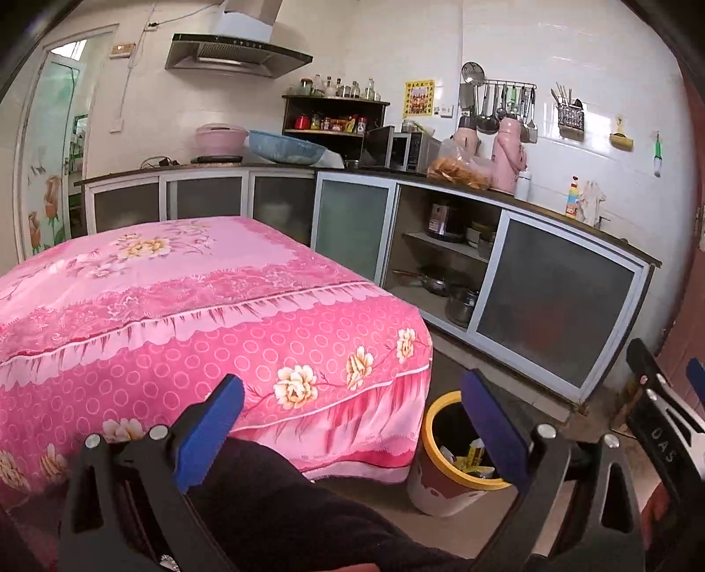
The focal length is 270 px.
**distance camera the spot at pixel (279, 335)
Give it in m.**
0.268

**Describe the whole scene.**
A large piece of furniture draped in a pink floral cover fills the left side, with a bin on the floor beside it. Behind it, a counter with framed cabinet doors runs along the walls, holding basins, a microwave and pink flasks, with utensils hanging above and a range hood at the upper left. Dark gripper parts with blue pads show along the bottom and right.

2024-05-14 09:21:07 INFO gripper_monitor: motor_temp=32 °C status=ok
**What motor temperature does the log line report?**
32 °C

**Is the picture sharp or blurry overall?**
Mostly sharp, with wide-angle distortion

**Which one's nearer, the spot at pixel (131, 360) or the spot at pixel (351, 173)?**
spot at pixel (131, 360)

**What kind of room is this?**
A home kitchen

